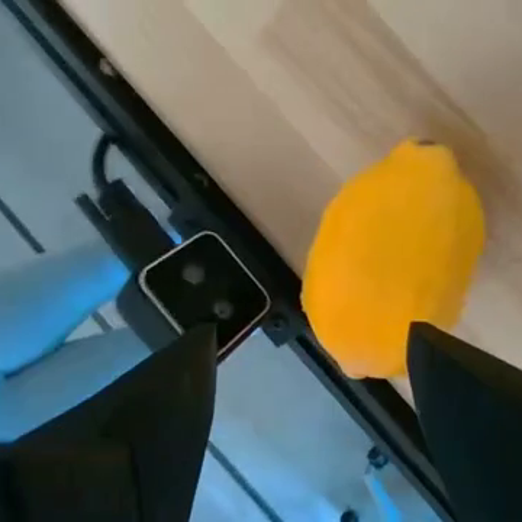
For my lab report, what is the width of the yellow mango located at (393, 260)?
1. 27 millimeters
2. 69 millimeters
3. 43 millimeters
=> 3.
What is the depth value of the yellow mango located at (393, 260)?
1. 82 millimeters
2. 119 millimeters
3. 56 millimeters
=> 2.
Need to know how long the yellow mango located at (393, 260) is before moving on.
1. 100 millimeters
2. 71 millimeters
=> 2.
